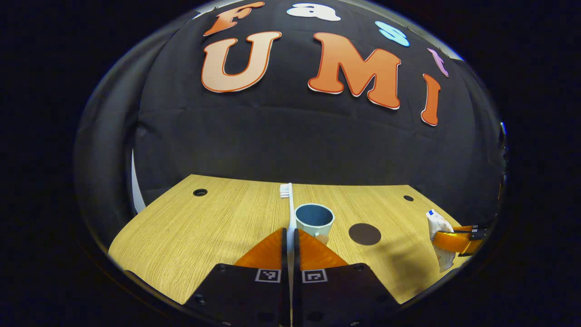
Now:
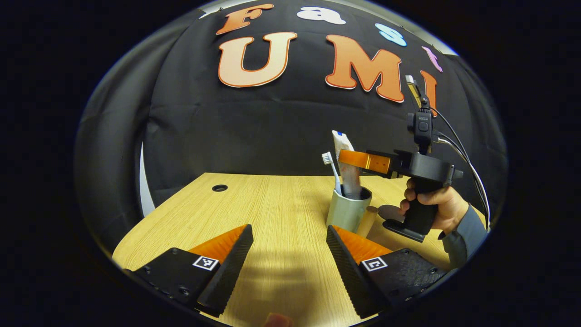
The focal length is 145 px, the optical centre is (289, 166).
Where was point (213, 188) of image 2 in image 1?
[194, 192]
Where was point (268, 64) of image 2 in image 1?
[248, 67]
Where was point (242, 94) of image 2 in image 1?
[223, 99]
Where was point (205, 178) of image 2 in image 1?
[190, 181]
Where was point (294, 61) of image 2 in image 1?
[276, 63]
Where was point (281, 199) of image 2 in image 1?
[253, 208]
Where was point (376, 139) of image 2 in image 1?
[363, 148]
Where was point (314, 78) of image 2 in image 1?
[296, 82]
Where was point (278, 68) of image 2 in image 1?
[258, 72]
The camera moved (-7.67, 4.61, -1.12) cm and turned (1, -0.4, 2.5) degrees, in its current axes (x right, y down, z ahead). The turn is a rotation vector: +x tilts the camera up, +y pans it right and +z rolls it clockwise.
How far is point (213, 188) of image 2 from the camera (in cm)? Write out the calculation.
Match in image 1: (194, 192)
Lens distortion: too large to triangulate
Estimated depth ≈ 47.2 cm
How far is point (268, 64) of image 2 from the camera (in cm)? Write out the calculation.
Match in image 1: (248, 67)
Lens distortion: too large to triangulate
Estimated depth ≈ 40.9 cm
